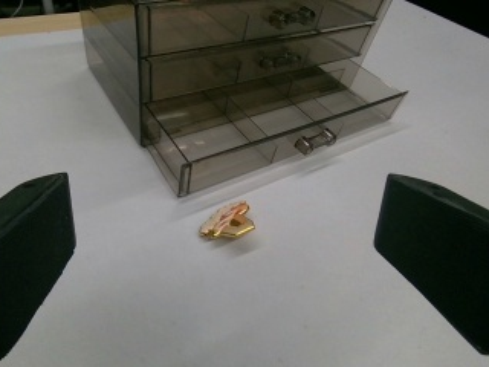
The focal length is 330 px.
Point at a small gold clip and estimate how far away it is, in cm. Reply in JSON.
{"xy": [228, 222], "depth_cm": 20.3}
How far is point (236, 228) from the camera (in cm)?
19.8
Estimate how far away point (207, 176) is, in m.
0.219
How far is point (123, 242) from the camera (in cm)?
19.6
